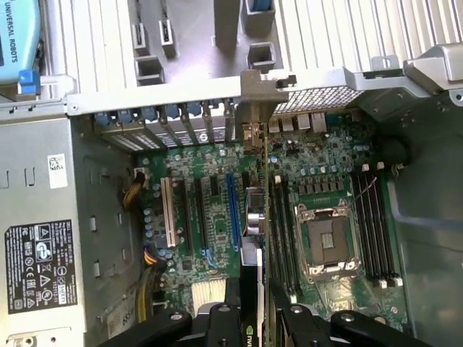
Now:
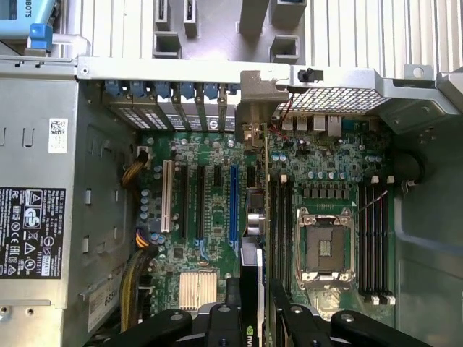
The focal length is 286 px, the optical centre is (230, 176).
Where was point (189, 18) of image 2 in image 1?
[166, 40]
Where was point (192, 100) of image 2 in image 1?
[178, 118]
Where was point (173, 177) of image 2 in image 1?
[172, 193]
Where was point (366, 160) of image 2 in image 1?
[354, 150]
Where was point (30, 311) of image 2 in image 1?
[53, 339]
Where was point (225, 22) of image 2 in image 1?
[201, 38]
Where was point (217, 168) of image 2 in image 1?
[213, 178]
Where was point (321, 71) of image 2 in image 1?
[294, 76]
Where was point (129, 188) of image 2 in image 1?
[131, 210]
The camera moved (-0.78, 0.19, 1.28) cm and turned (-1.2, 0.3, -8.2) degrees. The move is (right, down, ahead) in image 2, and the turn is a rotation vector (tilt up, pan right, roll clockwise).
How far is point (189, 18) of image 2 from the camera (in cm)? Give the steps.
In image 1: (166, 40)
Lens distortion: small
Without the rotation = (166, 40) rotated by (1.2, -0.3, 8.2) degrees = (184, 24)
Disparity in y = 24 − 18 = 6 px, too small to triangulate
Depth ≈ 36.5 cm
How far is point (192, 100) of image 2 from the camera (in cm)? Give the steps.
In image 1: (178, 118)
Lens distortion: small
Without the rotation = (178, 118) rotated by (1.2, -0.3, 8.2) degrees = (185, 105)
Disparity in x = 185 − 192 = -7 px, too small to triangulate
Depth ≈ 25.1 cm
